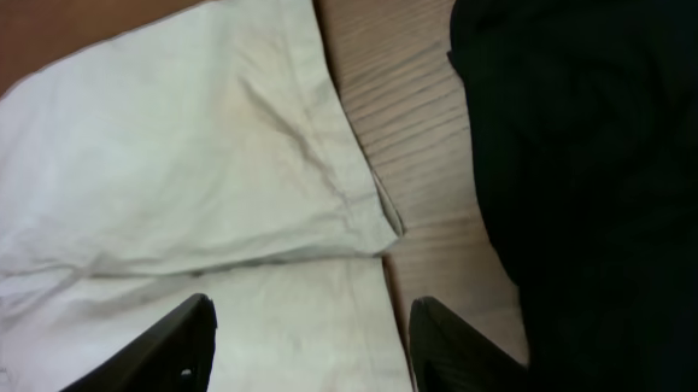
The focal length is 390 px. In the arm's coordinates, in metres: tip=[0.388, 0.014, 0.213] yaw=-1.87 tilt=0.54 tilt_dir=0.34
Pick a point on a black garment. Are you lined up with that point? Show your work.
Black garment: pixel (575, 53)
Going straight down, the gripper lands at: (408, 217)
Error right in the picture ≈ 0.104 m
Error up in the picture ≈ 0.110 m
Picture right, in the arm's axes = (cos(yaw), sin(yaw)) = (cos(-1.87), sin(-1.87)) = (-0.295, -0.956)
Picture up, in the arm's axes = (-sin(yaw), cos(yaw)) = (0.956, -0.295)
Move = error right × picture right + error up × picture up = 0.104 × (-0.295, -0.956) + 0.110 × (0.956, -0.295) = (0.074, -0.132) m
New position = tip + move = (0.388, 0.014) + (0.074, -0.132) = (0.462, -0.118) m
Distance to move = √(0.074² + (-0.132)²) = 0.151 m
Lined up (within 0.02 m)? 0.151 ≥ 0.02, so no
